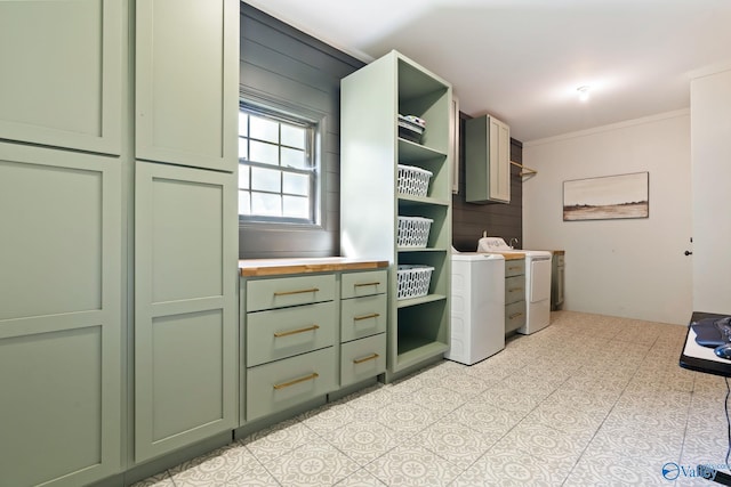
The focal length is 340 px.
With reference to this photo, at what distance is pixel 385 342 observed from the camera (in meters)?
2.27

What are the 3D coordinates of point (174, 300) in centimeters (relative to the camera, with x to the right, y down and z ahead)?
(-79, 24, 139)

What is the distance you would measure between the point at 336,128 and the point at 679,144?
4.10m

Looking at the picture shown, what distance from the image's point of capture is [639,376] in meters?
2.42

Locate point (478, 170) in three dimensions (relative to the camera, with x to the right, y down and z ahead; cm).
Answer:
(133, -86, 398)

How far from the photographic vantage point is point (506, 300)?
331cm

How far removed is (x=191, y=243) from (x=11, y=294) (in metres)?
0.56

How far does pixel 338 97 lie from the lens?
105 inches

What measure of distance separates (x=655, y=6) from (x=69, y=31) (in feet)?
10.5

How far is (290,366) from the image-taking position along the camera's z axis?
1.76 meters

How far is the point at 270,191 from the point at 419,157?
126 cm

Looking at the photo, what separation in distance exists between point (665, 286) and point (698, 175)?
164 cm

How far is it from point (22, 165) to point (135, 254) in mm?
426

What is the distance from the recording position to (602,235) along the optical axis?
14.7ft

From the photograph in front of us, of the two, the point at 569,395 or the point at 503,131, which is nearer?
the point at 569,395

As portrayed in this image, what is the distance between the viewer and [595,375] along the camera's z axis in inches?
96.5

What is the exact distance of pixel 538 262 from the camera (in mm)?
3652

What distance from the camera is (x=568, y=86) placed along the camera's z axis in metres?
3.33

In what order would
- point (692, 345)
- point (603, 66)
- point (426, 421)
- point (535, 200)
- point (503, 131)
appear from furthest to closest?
point (535, 200) → point (503, 131) → point (603, 66) → point (426, 421) → point (692, 345)

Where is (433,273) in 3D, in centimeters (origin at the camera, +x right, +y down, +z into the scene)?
(57, 25, 282)

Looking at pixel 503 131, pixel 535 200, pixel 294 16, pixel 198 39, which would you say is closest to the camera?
pixel 198 39

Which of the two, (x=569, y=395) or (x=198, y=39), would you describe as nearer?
(x=198, y=39)
